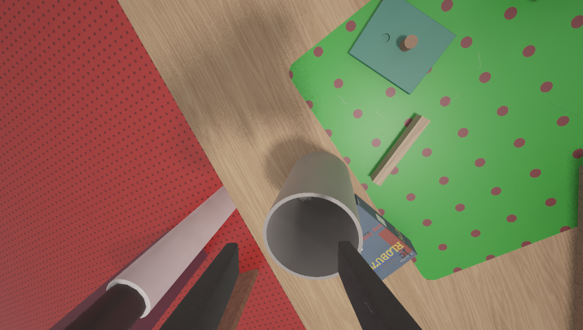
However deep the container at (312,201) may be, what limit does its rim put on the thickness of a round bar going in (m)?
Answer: 0.076 metres
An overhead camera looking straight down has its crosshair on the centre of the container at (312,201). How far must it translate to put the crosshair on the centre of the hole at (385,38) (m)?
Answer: 0.182 metres
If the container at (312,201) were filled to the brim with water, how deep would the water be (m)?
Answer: 0.129 metres
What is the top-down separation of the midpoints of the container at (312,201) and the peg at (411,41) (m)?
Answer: 0.184 metres
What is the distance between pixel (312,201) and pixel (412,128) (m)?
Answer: 0.153 metres
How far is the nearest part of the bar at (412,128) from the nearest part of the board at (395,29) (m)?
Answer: 0.026 metres
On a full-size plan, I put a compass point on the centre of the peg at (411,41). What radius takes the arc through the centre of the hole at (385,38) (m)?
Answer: 0.023 metres
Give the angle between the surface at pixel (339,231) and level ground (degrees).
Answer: 90°
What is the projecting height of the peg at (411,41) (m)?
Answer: 0.019 metres
